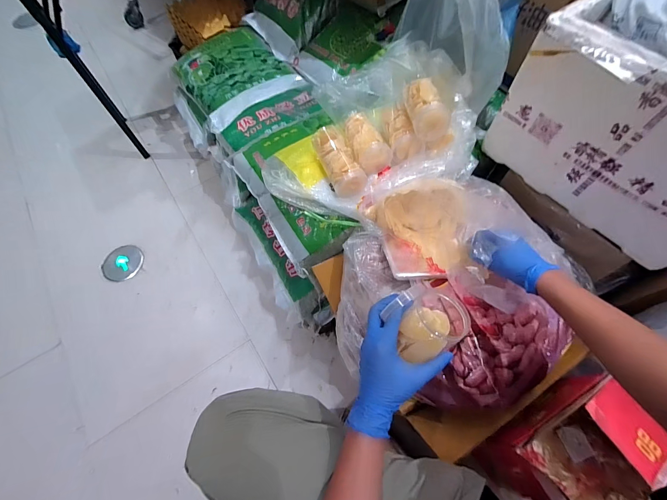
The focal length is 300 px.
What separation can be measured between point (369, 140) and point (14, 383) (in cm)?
131.1

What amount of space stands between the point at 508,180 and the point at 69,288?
1539 mm

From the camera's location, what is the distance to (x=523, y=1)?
68.7 centimetres

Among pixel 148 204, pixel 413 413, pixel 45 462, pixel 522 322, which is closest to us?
pixel 522 322

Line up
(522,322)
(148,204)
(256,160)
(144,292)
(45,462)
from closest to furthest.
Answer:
(522,322) < (256,160) < (45,462) < (144,292) < (148,204)

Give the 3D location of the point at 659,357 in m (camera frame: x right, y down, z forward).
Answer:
(0.345, 0.113, 0.321)

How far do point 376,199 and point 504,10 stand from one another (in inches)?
18.57

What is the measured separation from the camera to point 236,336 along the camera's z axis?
113.3 cm

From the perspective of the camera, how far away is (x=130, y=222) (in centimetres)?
131.9

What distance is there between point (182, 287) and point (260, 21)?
3.476 feet

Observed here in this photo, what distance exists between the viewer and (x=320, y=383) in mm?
1051

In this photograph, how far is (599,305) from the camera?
0.386 metres

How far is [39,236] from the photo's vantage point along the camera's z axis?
4.143 feet

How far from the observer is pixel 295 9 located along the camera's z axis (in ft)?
3.369

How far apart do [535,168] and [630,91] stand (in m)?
0.218

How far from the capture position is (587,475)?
56.5 cm

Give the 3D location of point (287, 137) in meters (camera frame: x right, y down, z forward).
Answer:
(-0.122, -0.297, 0.804)

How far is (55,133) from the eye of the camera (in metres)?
1.390

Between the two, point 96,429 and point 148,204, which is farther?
point 148,204

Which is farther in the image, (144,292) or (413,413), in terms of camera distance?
(144,292)

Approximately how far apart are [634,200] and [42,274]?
1.805m

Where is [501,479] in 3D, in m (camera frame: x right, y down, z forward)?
(0.326, 0.445, 0.588)
